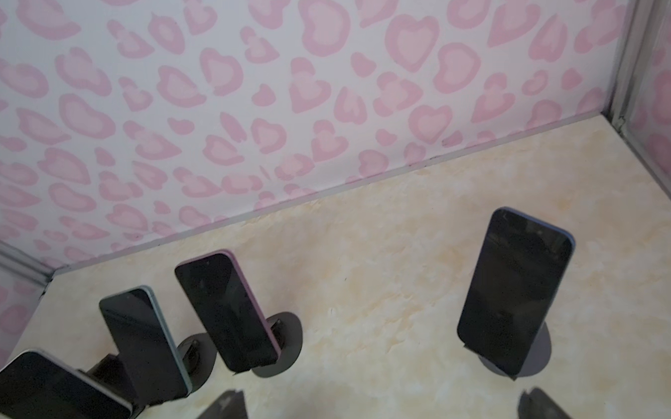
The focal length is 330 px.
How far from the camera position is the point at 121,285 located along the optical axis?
692 millimetres

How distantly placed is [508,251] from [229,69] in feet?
1.423

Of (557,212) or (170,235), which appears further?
(170,235)

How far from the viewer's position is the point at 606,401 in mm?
288

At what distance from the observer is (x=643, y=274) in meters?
0.335

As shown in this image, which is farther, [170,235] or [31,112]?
[170,235]

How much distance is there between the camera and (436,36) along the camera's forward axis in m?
0.449

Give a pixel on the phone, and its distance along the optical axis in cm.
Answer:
(514,292), 28.3 cm

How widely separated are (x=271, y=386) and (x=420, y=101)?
1.445 ft

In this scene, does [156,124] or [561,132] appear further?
[156,124]

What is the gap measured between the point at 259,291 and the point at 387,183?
26.9 cm

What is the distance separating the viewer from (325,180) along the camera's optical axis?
640mm

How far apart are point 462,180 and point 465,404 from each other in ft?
1.002

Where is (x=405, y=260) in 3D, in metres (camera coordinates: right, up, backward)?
(0.104, -0.070, -0.474)

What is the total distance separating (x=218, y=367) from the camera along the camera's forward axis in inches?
19.55

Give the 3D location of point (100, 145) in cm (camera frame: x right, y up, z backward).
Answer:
(-37.6, 9.7, -60.0)

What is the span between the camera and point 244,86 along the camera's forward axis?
0.516 metres

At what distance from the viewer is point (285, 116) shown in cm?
54.8
